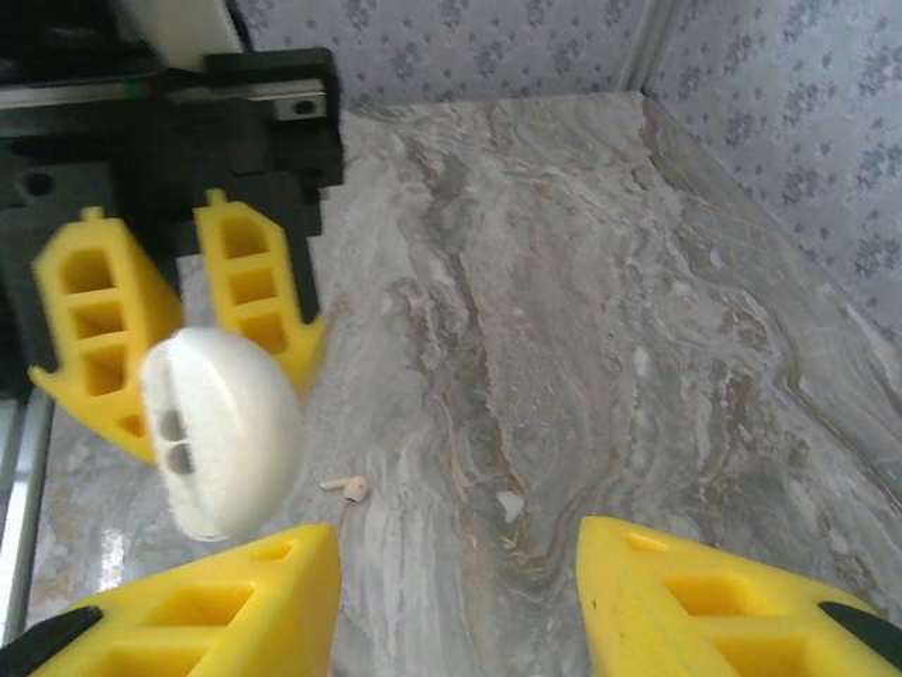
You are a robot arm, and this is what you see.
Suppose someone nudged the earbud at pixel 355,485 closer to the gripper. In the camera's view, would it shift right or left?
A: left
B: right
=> B
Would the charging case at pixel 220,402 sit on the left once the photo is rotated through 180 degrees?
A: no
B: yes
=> A
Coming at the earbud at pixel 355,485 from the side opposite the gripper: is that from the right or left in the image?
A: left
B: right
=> A
